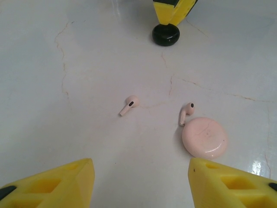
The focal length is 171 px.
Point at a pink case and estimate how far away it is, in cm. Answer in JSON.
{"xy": [204, 136], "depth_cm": 18.4}
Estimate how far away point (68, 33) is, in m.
0.33
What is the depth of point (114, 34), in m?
0.33
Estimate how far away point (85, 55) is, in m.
0.29
